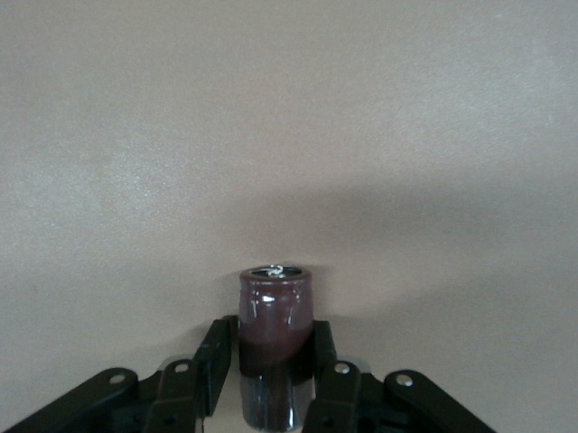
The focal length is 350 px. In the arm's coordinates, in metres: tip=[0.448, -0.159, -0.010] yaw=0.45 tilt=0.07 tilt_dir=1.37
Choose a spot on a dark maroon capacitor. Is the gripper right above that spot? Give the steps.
Dark maroon capacitor: at (275, 311)
Spot straight below the gripper: (269, 352)
Gap right in the image ~ 0.005 m
Gap up in the image ~ 0.028 m
Image right, in the arm's axes = (cos(yaw), sin(yaw)) = (cos(0.45), sin(0.45)) = (0.900, 0.435)
Image up, in the arm's axes = (-sin(yaw), cos(yaw)) = (-0.435, 0.900)
Move = gap right * image right + gap up * image up = 0.005 * (0.900, 0.435) + 0.028 * (-0.435, 0.900) = (-0.008, 0.027) m
Goal = tip + move = (0.448, -0.159) + (-0.008, 0.027) = (0.440, -0.132) m
Length of the move = sqrt((-0.008)**2 + 0.027**2) = 0.028 m
Lined up (within 0.02 m)? 0.028 >= 0.02, so no
